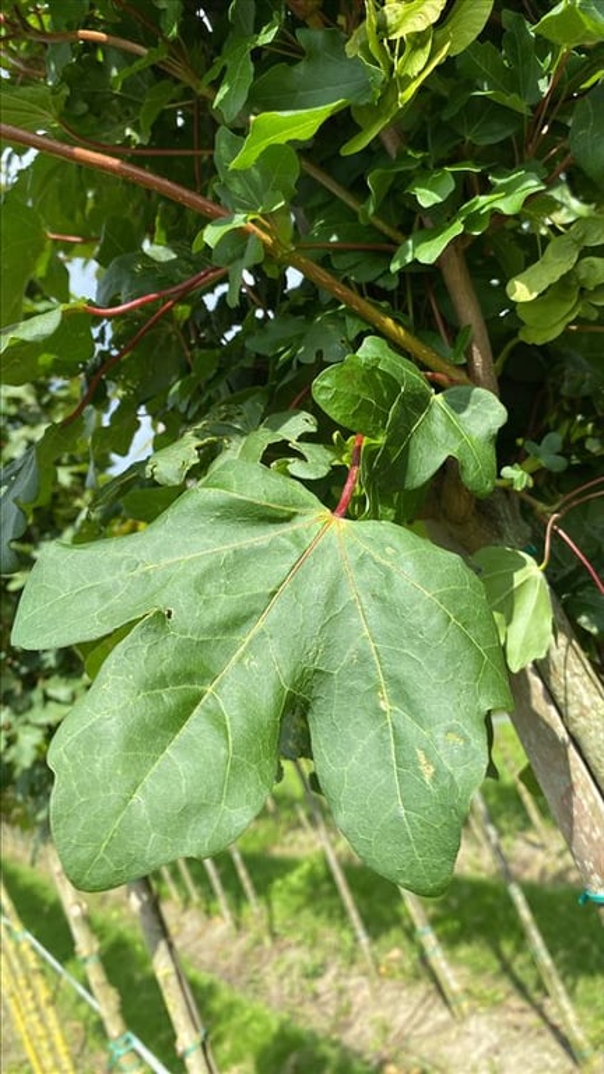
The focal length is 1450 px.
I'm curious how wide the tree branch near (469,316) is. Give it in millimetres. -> 11 mm
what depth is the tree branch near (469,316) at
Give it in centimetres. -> 64.2 cm
